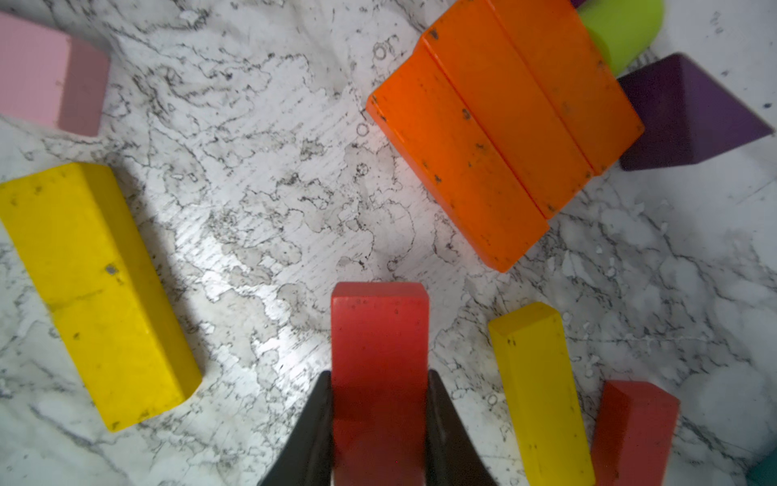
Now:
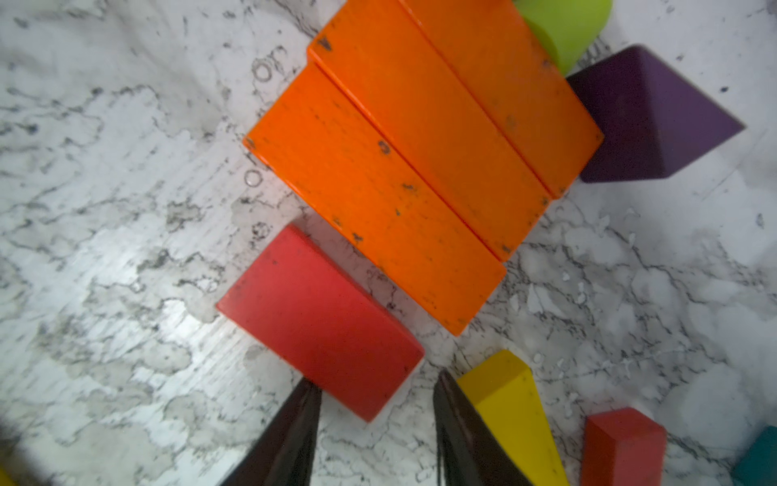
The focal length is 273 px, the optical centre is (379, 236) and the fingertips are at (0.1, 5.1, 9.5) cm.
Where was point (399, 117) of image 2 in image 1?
[480, 93]
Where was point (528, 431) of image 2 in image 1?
[553, 367]
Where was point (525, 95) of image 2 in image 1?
[580, 87]
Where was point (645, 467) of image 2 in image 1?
[656, 431]
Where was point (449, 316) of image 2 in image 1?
[498, 254]
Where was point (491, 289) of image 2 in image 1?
[534, 240]
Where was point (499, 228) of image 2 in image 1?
[547, 190]
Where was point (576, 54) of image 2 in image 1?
[627, 60]
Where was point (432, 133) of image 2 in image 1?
[503, 108]
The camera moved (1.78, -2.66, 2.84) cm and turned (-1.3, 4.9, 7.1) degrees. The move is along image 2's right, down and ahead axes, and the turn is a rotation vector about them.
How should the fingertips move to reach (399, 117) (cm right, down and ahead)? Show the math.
Match in image 1: (480, 93)
Lens distortion: small, but non-square pixels can throw off triangulation
Depth by eye ≈ 8.1 cm
Right of the camera ≈ 0.6 cm
Down from the camera ≈ -3.3 cm
From the fingertips = (right, down, depth) - fingertips = (0.6, -3.3, 8.1) - (0.1, 5.1, 9.5) = (0.5, -8.4, -1.4) cm
If I closed now, would that point be between the fingertips? no
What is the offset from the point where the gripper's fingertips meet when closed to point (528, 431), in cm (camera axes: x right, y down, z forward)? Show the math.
Match in image 1: (553, 367)
Lens distortion: small
Corrected for the turn = (553, 367) rotated by (1.3, -4.9, -7.1) degrees = (534, 333)
Shift in y = 333 - 431 = -98 px
Pixels from centre = 333 - 236 = 97 px
Depth = (focal length * move down - pixels from centre * move ahead) / shift = (273 * (-2.66) - 97 * 2.84) / (-98) = (-726.18 - 275.48) / (-98) = -1001.66 / (-98) = 10.2 cm
Right of the camera ≈ 5.6 cm
Down from the camera ≈ 6.8 cm
From the fingertips = (right, down, depth) - fingertips = (5.6, 6.8, 10.2) - (0.1, 5.1, 9.5) = (5.5, 1.7, 0.7) cm
If I closed now, would that point be between the fingertips? no
